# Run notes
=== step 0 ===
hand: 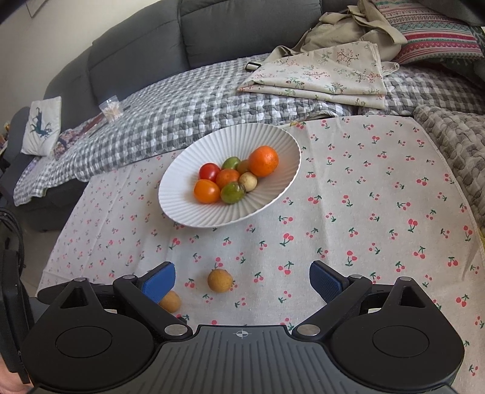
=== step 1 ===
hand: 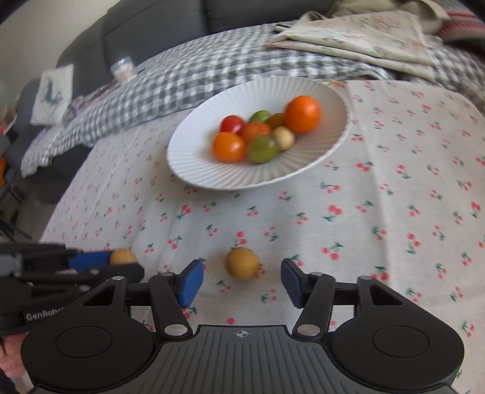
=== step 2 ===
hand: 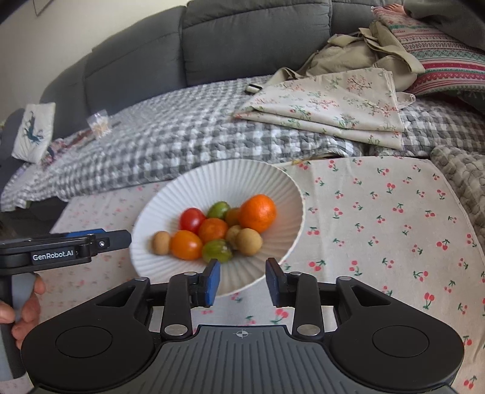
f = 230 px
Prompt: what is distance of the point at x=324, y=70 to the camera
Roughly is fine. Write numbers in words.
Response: Forty-eight centimetres

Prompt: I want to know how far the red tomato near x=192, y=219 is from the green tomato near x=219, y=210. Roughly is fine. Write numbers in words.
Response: Four centimetres

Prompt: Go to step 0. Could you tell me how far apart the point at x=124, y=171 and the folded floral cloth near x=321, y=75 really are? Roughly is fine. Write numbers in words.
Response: Fifty-one centimetres

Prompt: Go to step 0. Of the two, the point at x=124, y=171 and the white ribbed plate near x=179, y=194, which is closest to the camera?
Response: The white ribbed plate near x=179, y=194

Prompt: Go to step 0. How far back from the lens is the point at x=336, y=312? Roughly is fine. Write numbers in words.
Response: Six centimetres

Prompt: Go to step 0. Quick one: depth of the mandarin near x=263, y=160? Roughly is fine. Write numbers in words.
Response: Twenty-nine centimetres

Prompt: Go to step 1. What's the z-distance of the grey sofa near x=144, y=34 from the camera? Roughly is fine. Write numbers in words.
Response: Seventy centimetres

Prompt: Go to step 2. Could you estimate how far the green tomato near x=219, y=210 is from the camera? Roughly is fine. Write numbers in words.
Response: Twenty-eight centimetres

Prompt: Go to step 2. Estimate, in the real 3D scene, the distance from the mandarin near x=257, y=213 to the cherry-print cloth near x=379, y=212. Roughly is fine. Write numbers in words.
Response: Sixteen centimetres

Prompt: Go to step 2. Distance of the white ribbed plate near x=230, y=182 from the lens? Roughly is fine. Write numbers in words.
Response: Thirty-two centimetres

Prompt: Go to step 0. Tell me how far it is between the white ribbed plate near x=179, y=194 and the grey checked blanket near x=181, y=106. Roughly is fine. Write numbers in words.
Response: Twenty-seven centimetres

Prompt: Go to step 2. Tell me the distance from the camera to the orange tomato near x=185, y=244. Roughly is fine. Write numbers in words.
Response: Twenty-five centimetres

